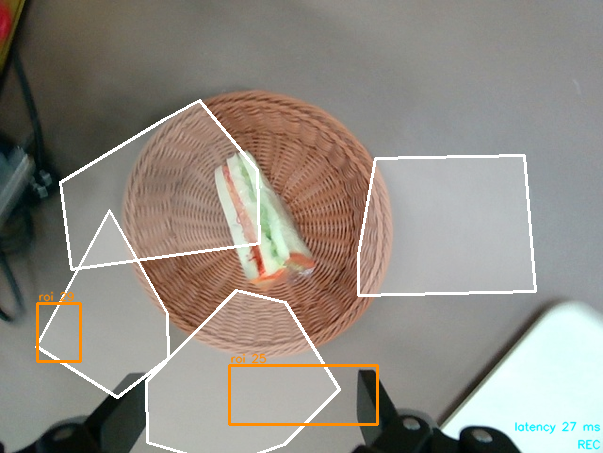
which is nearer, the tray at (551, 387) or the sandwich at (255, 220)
sandwich
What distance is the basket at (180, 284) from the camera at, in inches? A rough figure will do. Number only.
17
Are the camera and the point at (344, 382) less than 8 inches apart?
No
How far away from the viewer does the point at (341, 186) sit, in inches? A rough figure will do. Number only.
16
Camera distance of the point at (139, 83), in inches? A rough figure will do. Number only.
16
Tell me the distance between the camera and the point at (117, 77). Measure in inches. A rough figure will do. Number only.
16
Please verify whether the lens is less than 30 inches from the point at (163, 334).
Yes
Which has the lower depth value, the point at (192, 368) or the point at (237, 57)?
point at (237, 57)
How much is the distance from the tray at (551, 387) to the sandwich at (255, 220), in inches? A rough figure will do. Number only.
17
